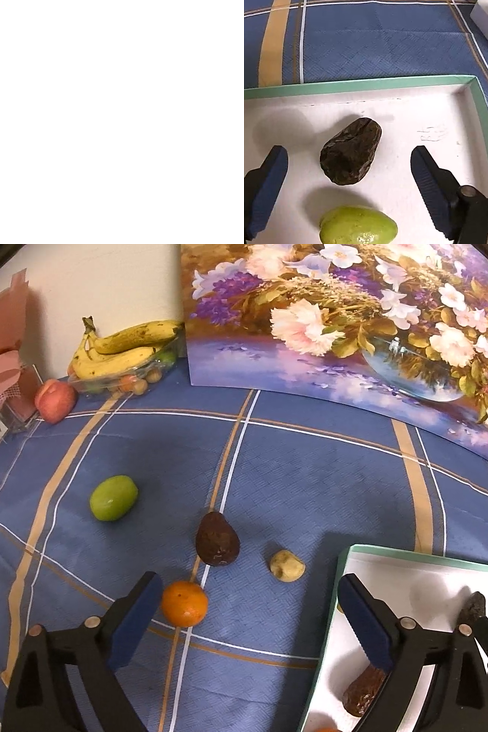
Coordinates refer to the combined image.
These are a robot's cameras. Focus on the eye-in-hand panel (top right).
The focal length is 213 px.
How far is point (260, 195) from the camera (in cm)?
7.3
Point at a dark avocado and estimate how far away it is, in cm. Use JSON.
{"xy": [351, 150], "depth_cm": 14.1}
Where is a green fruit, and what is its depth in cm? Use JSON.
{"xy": [358, 230], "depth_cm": 11.3}
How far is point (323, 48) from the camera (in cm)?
21.2
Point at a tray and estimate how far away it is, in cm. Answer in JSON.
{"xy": [327, 86], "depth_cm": 17.1}
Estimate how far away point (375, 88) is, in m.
0.175
